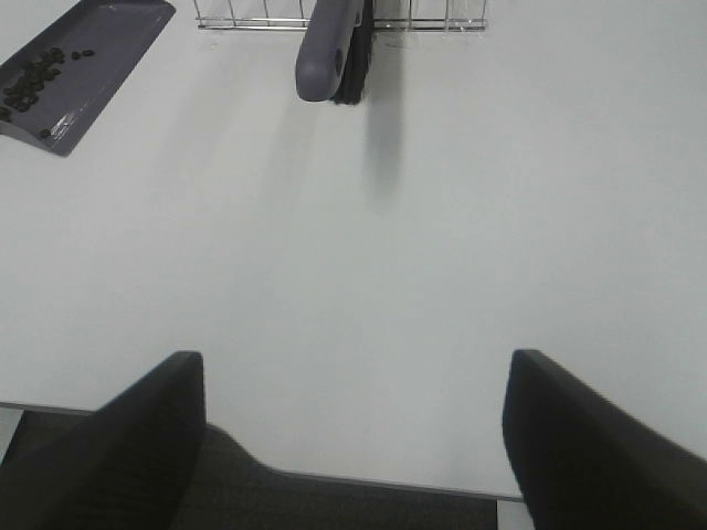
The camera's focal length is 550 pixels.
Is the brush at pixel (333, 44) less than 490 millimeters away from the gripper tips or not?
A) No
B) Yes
B) Yes
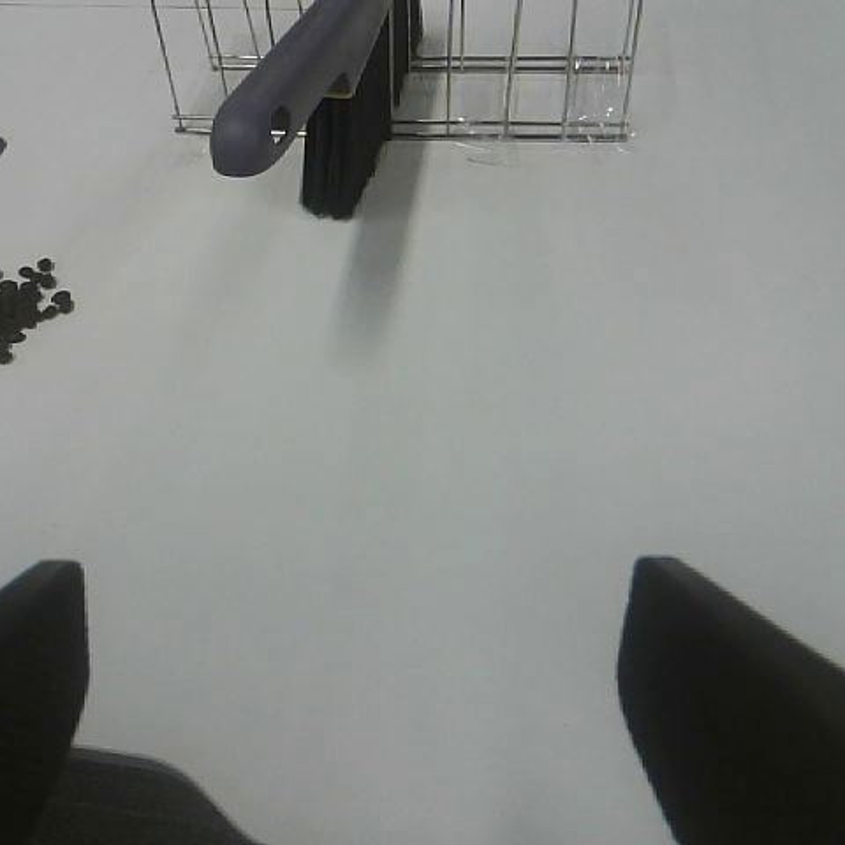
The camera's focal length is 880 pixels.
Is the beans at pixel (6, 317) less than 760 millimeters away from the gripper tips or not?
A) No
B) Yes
B) Yes
